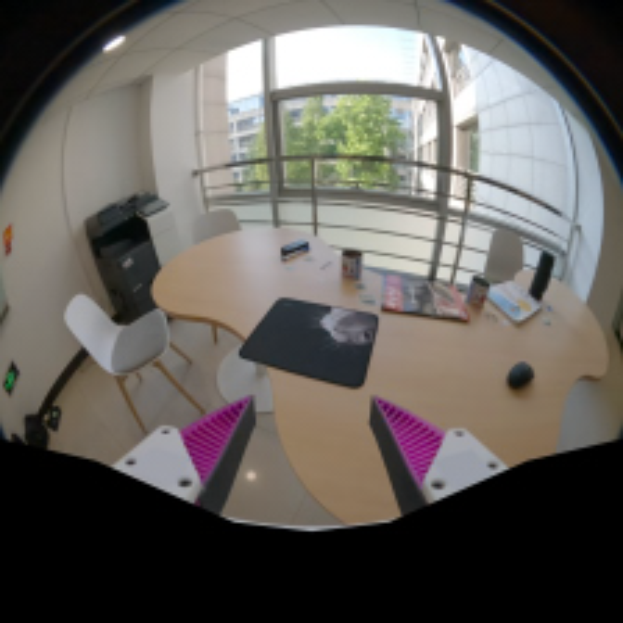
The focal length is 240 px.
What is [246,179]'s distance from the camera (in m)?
2.147

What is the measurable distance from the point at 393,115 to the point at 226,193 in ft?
6.121

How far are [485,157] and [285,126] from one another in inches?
69.79

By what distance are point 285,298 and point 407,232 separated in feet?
5.291

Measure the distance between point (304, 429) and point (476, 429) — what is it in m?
0.341

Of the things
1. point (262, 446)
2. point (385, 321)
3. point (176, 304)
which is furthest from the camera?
point (262, 446)

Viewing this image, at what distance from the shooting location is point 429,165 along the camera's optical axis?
144.9cm

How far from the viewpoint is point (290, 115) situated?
5.359 feet

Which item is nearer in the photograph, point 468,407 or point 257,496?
point 468,407

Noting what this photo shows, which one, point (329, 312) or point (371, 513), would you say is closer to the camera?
point (371, 513)

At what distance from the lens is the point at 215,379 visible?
1.402 m

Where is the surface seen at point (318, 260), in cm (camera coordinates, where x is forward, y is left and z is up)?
(94.0, -2.6, 19.8)

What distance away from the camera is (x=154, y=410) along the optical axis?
1172mm

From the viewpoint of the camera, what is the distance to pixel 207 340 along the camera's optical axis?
1686 millimetres

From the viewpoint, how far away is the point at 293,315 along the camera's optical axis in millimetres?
661

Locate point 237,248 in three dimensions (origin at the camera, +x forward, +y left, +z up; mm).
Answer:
(1088, 349, 292)

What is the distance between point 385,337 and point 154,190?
7.947 feet

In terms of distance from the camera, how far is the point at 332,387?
18.55 inches

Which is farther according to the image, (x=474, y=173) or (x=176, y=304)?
(x=474, y=173)

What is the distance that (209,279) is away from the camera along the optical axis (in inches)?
34.08

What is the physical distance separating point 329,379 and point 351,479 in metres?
0.215

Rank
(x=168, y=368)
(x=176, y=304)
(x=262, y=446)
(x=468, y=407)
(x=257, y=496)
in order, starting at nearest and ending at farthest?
(x=468, y=407), (x=176, y=304), (x=257, y=496), (x=262, y=446), (x=168, y=368)

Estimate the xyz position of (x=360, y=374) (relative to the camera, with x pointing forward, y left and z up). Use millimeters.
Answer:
(492, -101, -133)
